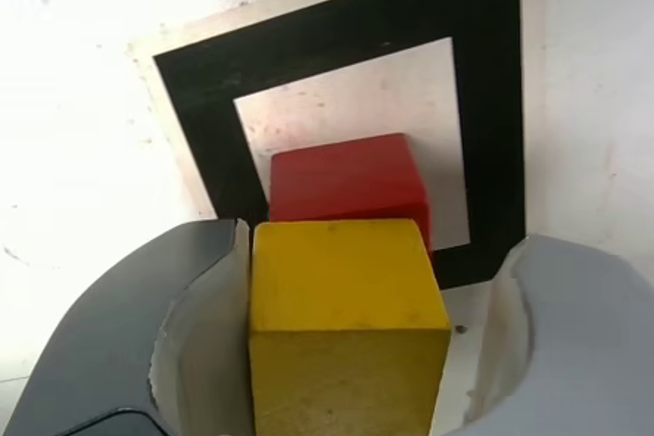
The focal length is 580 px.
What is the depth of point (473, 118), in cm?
16.7
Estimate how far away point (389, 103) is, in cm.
16.6
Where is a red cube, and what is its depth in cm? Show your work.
Pixel: (349, 184)
Edge pixels: (270, 193), (426, 193)
Size in pixels = 426 - 270 = 156 px
Physical size ≈ 4.1 cm
Distance from the camera = focal length · physical size / size in pixels = 580 · 4.1 / 156 = 15.2 cm
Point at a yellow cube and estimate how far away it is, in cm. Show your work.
Pixel: (348, 332)
Edge pixels: (249, 335), (449, 335)
Size in pixels = 449 - 249 = 200 px
Physical size ≈ 3.9 cm
Distance from the camera = focal length · physical size / size in pixels = 580 · 3.9 / 200 = 11.3 cm
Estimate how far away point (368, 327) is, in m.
0.111
